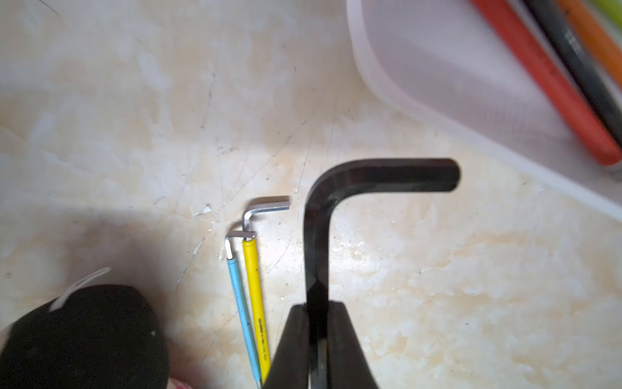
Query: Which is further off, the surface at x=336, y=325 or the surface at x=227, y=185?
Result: surface at x=227, y=185
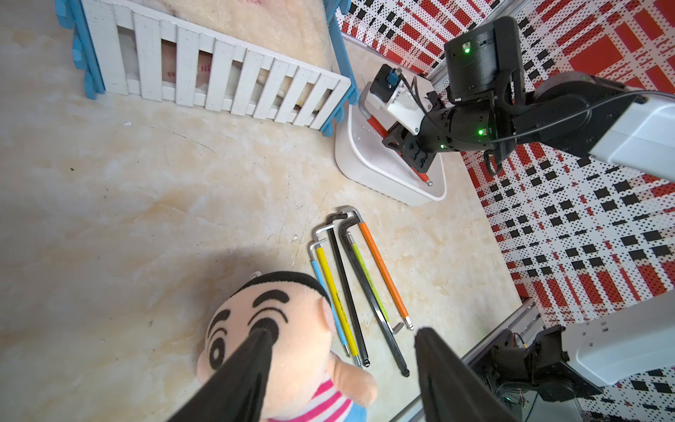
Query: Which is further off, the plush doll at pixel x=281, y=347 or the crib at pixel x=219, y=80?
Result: crib
